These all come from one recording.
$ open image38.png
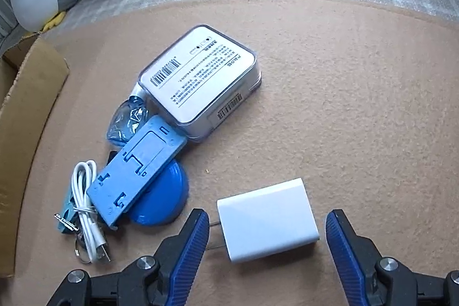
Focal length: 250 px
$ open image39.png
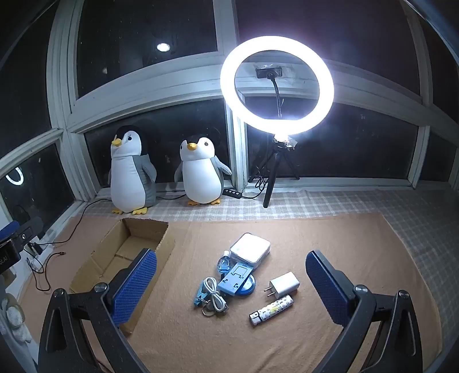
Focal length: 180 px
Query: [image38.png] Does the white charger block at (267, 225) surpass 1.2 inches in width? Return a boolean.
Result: True
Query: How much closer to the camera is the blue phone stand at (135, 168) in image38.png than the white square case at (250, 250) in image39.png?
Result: 8.6 inches.
